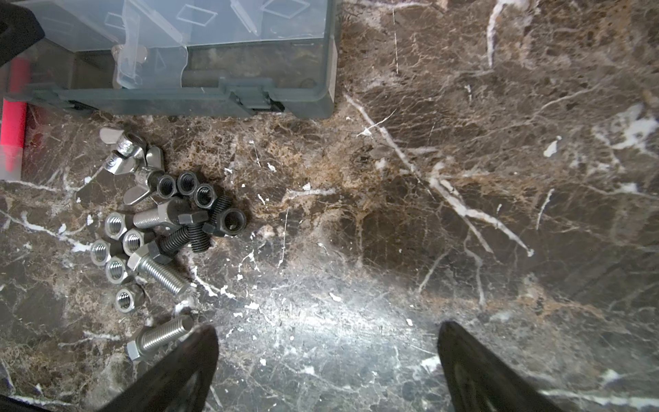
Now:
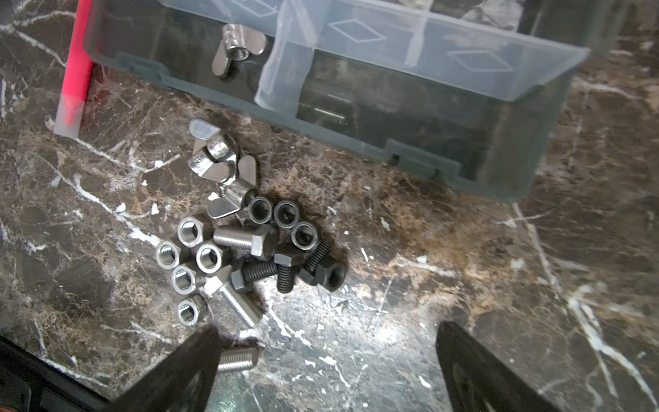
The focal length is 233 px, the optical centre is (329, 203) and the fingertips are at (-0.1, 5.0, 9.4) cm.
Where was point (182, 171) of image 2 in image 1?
[107, 179]
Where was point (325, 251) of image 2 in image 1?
[226, 204]
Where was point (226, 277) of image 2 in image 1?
[146, 252]
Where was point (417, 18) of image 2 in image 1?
out of view
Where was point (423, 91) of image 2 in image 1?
[276, 52]
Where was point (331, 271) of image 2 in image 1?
[225, 215]
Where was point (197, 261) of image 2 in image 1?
[124, 249]
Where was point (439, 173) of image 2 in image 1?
[268, 95]
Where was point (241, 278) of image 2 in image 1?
[157, 248]
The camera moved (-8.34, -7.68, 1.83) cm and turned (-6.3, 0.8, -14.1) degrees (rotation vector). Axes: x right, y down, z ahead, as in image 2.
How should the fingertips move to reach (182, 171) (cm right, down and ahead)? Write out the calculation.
Match in image 1: (107, 179)
Lens distortion: small
With the camera's turn undone = (107, 179) rotated by (6.3, -0.8, 14.1) degrees = (110, 96)
Parallax in y = 96 - 171 = -75 px
Pixels from centre = 96 - 203 = -107 px
Depth = (focal length * move down - pixels from centre * move ahead) / parallax = (233 * (-7.68) - (-107) * 1.83) / (-75) = (-1789.44 - (-195.81)) / (-75) = -1593.63 / (-75) = 21.2 cm
Right of the camera ~ -13.5 cm
Down from the camera ~ -2.7 cm
From the fingertips = (right, down, depth) - fingertips = (-13.5, -2.7, 21.2) - (-0.1, 5.0, 9.4) = (-13.4, -7.7, 11.8) cm
Between the fingers? no
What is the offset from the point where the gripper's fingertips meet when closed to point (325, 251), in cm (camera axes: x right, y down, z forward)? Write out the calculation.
Match in image 1: (226, 204)
Lens distortion: small
With the camera's turn undone = (226, 204) rotated by (6.3, -0.8, 14.1) degrees = (227, 152)
Parallax in y = 152 - 251 = -99 px
Pixels from centre = 152 - 203 = -51 px
Depth = (focal length * move down - pixels from centre * move ahead) / parallax = (233 * (-7.68) - (-51) * 1.83) / (-99) = (-1789.44 - (-93.33)) / (-99) = -1696.11 / (-99) = 17.1 cm
Right of the camera ~ -0.3 cm
Down from the camera ~ 3.3 cm
From the fingertips = (right, down, depth) - fingertips = (-0.3, 3.3, 17.1) - (-0.1, 5.0, 9.4) = (-0.2, -1.7, 7.7) cm
Between the fingers? no
